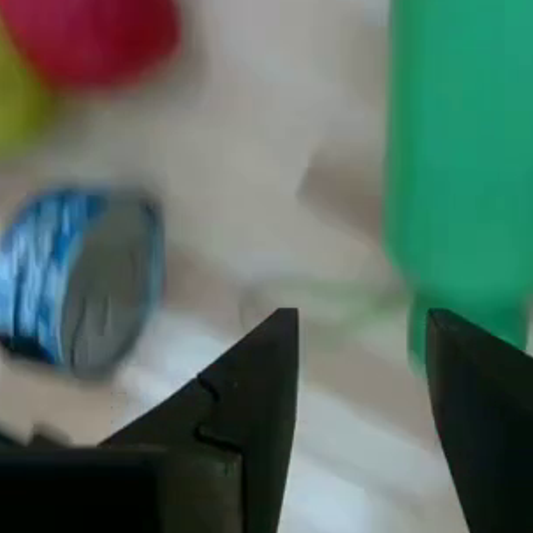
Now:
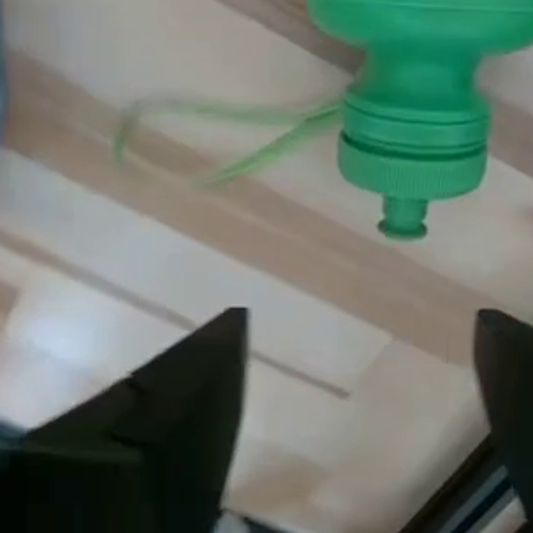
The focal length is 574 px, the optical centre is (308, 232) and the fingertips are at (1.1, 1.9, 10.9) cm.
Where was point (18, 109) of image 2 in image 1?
[171, 282]
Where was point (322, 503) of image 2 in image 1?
out of view
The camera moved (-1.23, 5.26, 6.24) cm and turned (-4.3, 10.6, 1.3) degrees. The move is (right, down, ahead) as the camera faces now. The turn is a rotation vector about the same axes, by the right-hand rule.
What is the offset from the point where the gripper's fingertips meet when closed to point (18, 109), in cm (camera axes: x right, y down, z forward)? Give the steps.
Match in image 1: (171, 282)
Lens distortion: small
With the camera's turn undone = (171, 282) rotated by (4.3, -10.6, -1.3) degrees = (54, 245)
Parallax in y = 245 − 109 = 136 px
Pixels from centre = 245 − 232 = 13 px
Depth = (focal length × move down − pixels from centre × move ahead) ÷ parallax = (574 × 5.26 − 13 × 6.24) ÷ 136 = (3019.24 − 81.12) ÷ 136 = 2938.12 ÷ 136 = 21.6 cm
Right of the camera = (x − centre x) × depth ÷ focal length = (18 − 308) × 21.6 ÷ 574 = -10.9 cm
Down from the camera = (y − centre y) × depth ÷ focal length = (109 − 232) × 21.6 ÷ 574 = -4.6 cm
From the fingertips = (right, down, depth) − fingertips = (-10.9, -4.6, 21.6) − (1.1, 1.9, 10.9) = (-12.0, -6.5, 10.7) cm
Between the fingers? no
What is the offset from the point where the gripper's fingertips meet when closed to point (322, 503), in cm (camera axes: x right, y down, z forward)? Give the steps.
Match in image 1: out of view, so can't triangulate
Estimated depth ≈ 30.9 cm
Right of the camera = (x − centre x) × depth ÷ focal length = (322 − 308) × 30.9 ÷ 574 = 0.8 cm
Down from the camera = (y − centre y) × depth ÷ focal length = (503 − 232) × 30.9 ÷ 574 = 14.6 cm
From the fingertips = (right, down, depth) − fingertips = (0.8, 14.6, 30.9) − (1.1, 1.9, 10.9) = (-0.3, 12.7, 20.0) cm
Between the fingers? no
